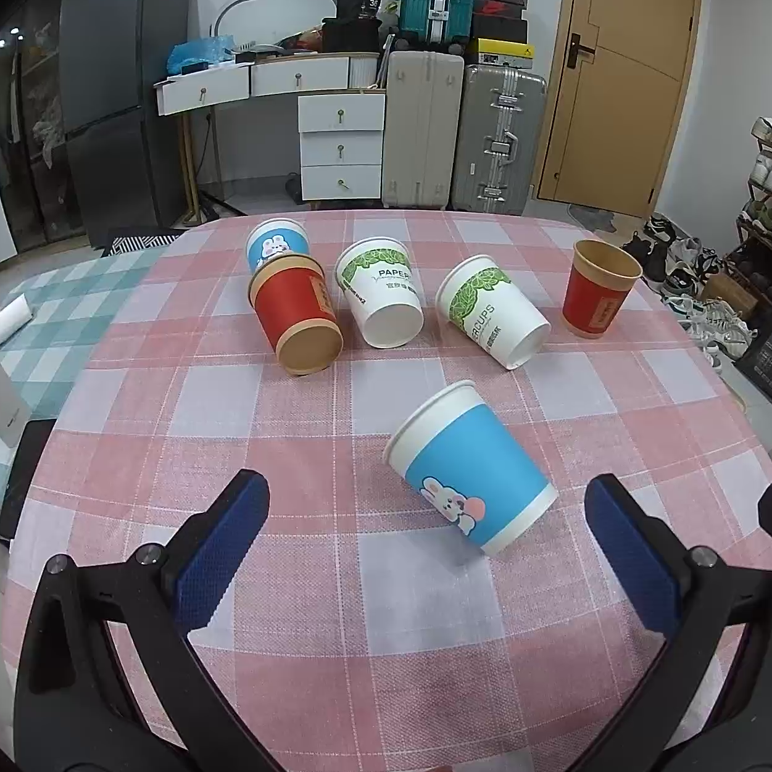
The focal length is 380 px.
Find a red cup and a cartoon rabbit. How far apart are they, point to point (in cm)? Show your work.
Red cup: pixel (289, 298), depth ≈ 28.0 cm
Cartoon rabbit: pixel (461, 510), depth ≈ 18.9 cm
Difference across the image ≈ 17.9 cm
Depth difference = 28.0 - 18.9 = 9.1 cm
Distance = sqrt(difference across the image^2 + depth difference^2) = sqrt(17.9^2 + 9.1^2) = 20.1 cm
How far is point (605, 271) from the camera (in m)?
0.31
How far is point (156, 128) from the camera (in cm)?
113.5
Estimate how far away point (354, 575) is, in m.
0.19
